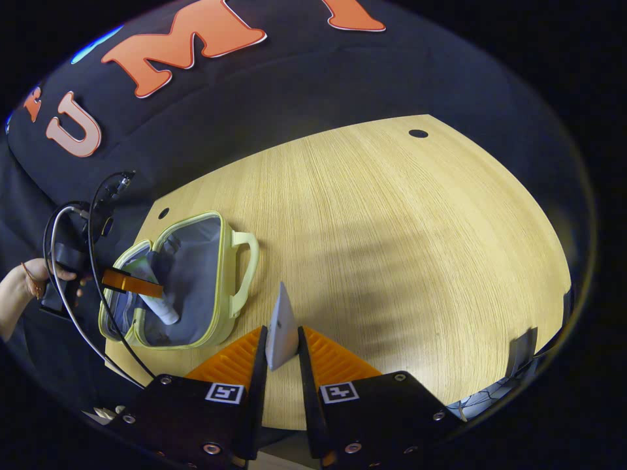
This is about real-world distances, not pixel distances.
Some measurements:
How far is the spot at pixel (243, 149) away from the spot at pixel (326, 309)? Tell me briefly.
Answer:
Roughly 56.0 centimetres in a straight line.
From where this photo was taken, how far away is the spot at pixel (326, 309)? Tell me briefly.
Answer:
28.7 centimetres or so.
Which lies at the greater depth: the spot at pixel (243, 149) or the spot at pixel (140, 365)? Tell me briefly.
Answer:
The spot at pixel (243, 149) is the farther one.
